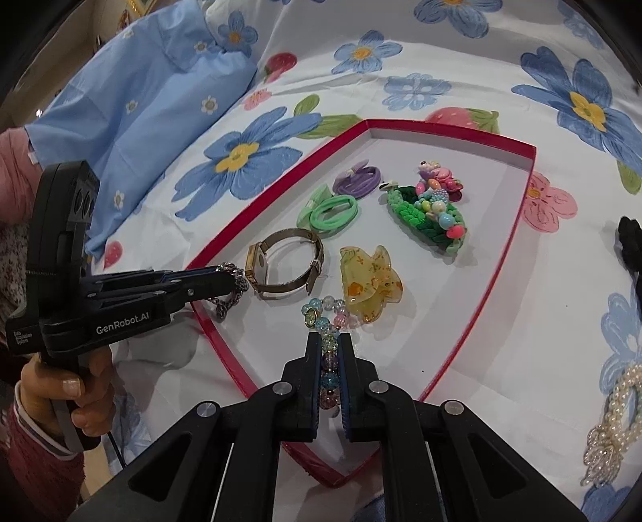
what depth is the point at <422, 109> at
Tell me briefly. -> 27 centimetres, roughly.
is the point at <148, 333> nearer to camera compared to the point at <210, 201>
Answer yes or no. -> yes
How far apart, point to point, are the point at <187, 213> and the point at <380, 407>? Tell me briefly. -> Somewhere around 35 centimetres.
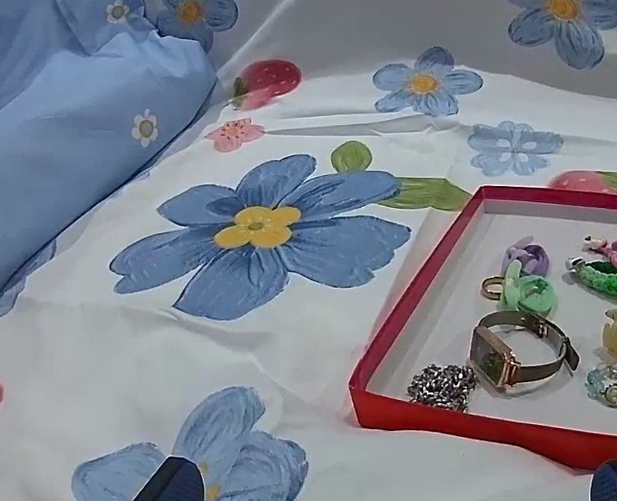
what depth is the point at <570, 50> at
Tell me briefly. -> 52 centimetres, roughly.
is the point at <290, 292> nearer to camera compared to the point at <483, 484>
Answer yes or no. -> no
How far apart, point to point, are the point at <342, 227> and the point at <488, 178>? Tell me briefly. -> Somewhere around 19 centimetres.
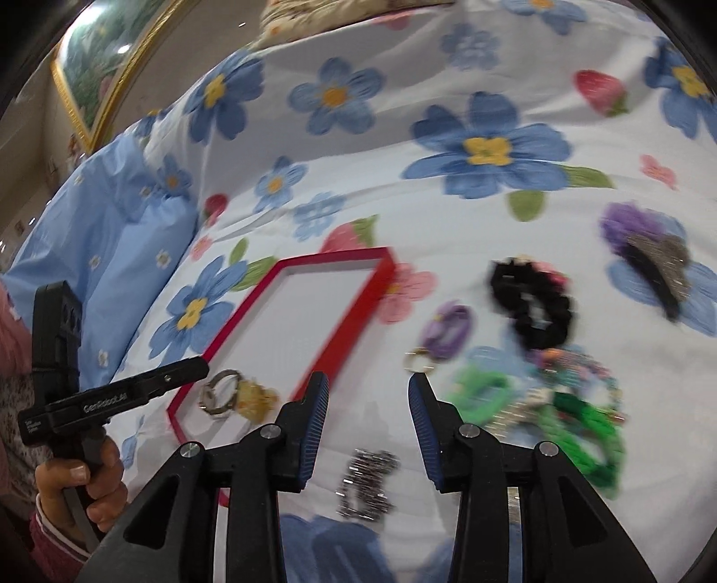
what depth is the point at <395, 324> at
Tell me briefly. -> 25 centimetres, roughly.
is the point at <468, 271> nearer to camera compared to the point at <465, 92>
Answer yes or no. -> yes
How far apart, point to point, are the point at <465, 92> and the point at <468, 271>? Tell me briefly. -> Somewhere around 36 centimetres.
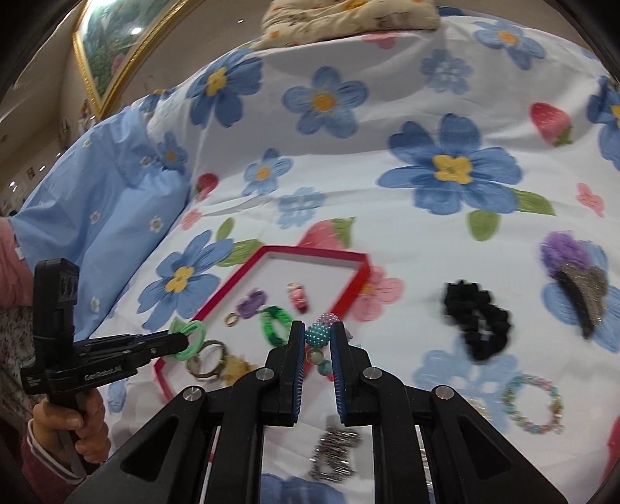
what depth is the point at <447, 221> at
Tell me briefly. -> 30 centimetres, roughly.
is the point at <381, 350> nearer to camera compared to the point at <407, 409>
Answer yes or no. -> no
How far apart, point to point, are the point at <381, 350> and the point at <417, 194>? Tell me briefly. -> Somewhere around 27 centimetres.
